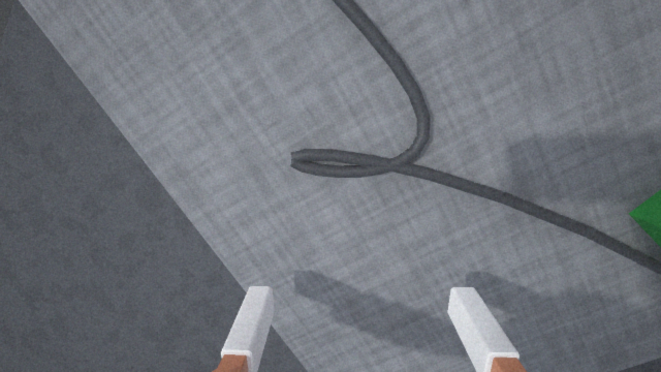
How far away does the spot at column 223, row 23 sit from the point where this was shot? -> It's 4.7 inches away.
Depth-wise, which is further back, the spot at column 195, row 229 or the spot at column 292, row 110? -> I'd go with the spot at column 195, row 229.
Which is farther away in this picture, the spot at column 650, row 332 or the spot at column 259, row 145? -> The spot at column 650, row 332 is further.
Does the spot at column 268, row 79 appear closer to the camera than the spot at column 206, row 217 in this picture? -> yes
